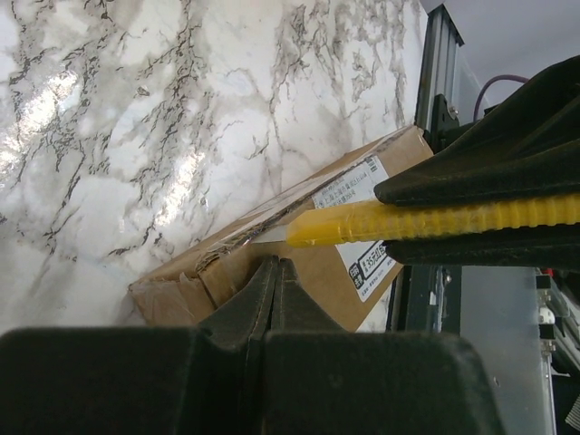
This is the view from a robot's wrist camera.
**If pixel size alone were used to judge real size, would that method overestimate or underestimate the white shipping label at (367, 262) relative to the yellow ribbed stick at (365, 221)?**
underestimate

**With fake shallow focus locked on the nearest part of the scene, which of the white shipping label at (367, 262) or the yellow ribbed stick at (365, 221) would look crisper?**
the yellow ribbed stick

